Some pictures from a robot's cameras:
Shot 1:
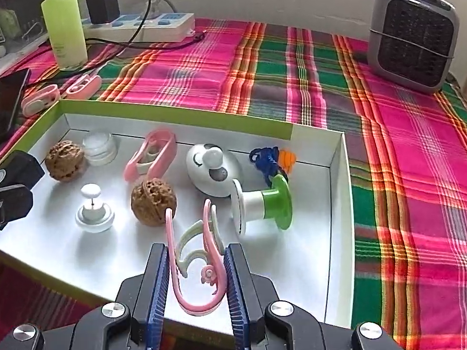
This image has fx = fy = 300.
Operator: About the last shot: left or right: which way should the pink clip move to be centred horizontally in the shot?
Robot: right
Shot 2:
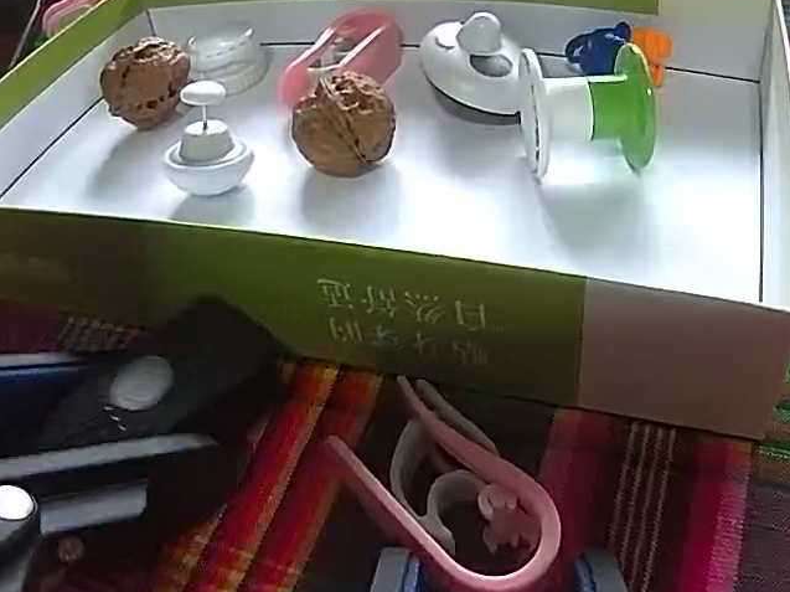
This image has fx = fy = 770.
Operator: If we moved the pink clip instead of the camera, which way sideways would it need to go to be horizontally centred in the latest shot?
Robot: left
